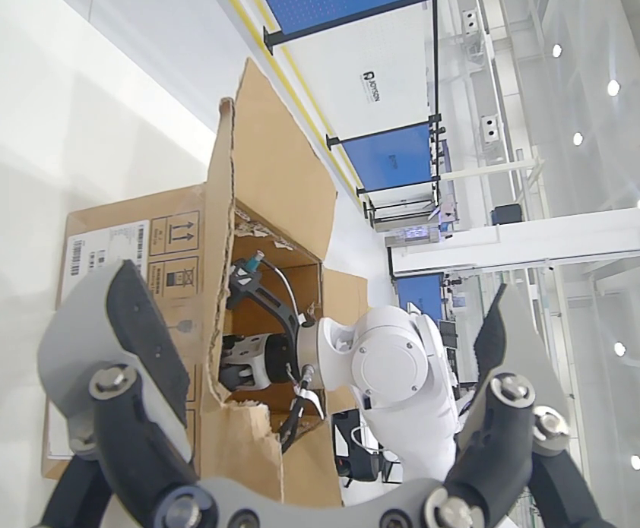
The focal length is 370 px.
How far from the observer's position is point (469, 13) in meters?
5.749

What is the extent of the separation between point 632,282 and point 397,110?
4.848 m

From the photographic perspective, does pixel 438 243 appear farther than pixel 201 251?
Yes

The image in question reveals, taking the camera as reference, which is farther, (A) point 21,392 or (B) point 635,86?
(B) point 635,86

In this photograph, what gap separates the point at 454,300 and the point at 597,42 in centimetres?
460.4

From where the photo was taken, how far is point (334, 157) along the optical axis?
4.095 metres

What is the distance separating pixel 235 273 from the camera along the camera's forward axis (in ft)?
1.205

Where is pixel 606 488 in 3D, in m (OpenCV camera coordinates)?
(4.572, 3.607, 5.400)

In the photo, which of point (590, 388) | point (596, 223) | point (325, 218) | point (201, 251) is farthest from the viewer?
point (590, 388)

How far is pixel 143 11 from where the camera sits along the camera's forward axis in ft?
4.426

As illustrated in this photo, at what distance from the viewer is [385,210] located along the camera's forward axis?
18.460 ft

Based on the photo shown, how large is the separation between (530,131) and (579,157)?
885 millimetres

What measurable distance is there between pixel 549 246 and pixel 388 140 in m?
3.024

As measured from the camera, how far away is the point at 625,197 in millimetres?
5012

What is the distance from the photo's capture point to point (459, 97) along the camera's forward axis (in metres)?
5.994

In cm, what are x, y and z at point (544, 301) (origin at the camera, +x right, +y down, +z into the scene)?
(394.7, 67.3, 628.9)

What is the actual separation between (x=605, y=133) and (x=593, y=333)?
125.88 inches

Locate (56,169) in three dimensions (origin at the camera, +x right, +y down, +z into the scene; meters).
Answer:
(-0.252, -0.090, 0.341)

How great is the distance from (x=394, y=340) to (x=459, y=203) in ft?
21.541

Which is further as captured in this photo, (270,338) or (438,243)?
(438,243)

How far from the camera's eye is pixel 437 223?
5.850m

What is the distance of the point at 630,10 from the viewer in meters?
4.675

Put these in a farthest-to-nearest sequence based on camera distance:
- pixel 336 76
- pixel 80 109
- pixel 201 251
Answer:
1. pixel 336 76
2. pixel 80 109
3. pixel 201 251
